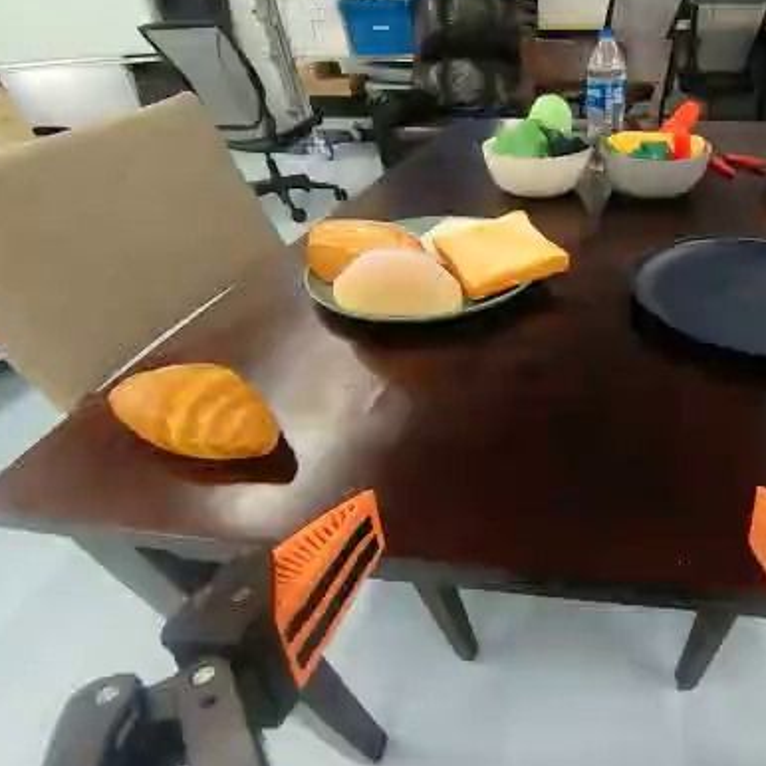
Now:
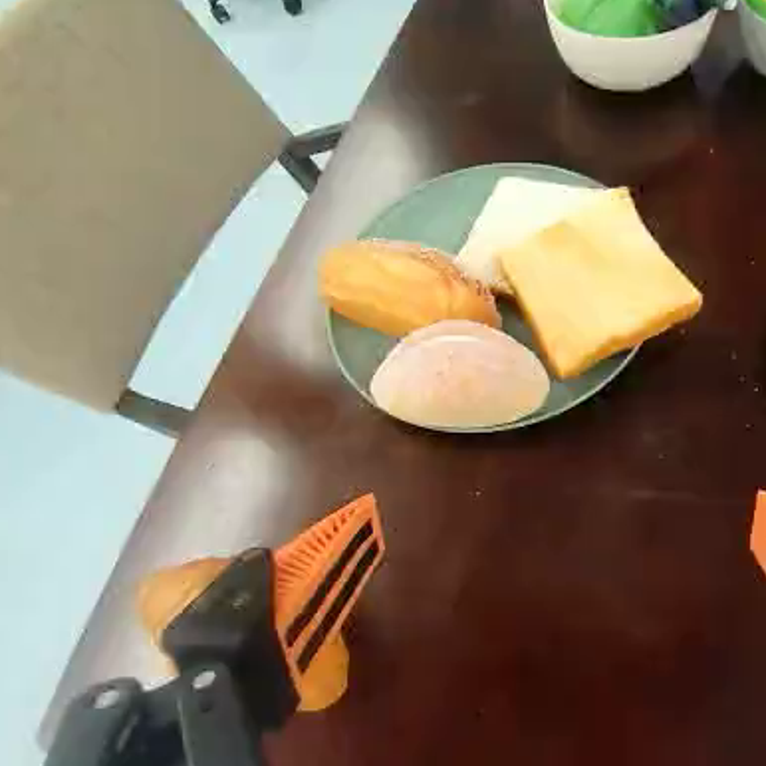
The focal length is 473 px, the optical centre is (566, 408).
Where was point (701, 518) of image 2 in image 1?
[563, 365]
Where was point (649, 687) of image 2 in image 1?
[516, 442]
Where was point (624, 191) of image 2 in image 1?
[521, 212]
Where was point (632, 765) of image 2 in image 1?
[497, 481]
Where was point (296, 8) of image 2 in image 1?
[301, 218]
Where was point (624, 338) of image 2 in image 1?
[516, 273]
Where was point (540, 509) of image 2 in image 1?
[448, 363]
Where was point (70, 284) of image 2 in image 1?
[91, 280]
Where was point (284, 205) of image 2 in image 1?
hidden
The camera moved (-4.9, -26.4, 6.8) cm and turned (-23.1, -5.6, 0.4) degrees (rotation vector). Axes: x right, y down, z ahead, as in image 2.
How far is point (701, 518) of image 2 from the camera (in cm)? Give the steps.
Match in image 1: (563, 365)
Lens distortion: small
With the camera's turn undone = (563, 365) rotated by (23.1, 5.6, -0.4) degrees = (612, 152)
Shift in y = 152 - 518 = -366 px
Pixels from centre = 152 - 408 = -256 px
Depth = (focal length · move down - pixels from centre · move ahead) / shift = (473 · (-26.4) - (-256) · 6.8) / (-366) = (-12487.2 - (-1740.8)) / (-366) = -10746.4 / (-366) = 29.4 cm
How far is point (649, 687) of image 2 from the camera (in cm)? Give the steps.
Match in image 1: (516, 442)
Lens distortion: small
With the camera's turn undone = (516, 442) rotated by (23.1, 5.6, -0.4) degrees = (561, 246)
Shift in y = 246 - 687 = -441 px
Pixels from centre = 246 - 408 = -162 px
Depth = (focal length · move down - pixels from centre · move ahead) / shift = (473 · (-26.4) - (-162) · 6.8) / (-441) = (-12487.2 - (-1101.6)) / (-441) = -11385.6 / (-441) = 25.8 cm
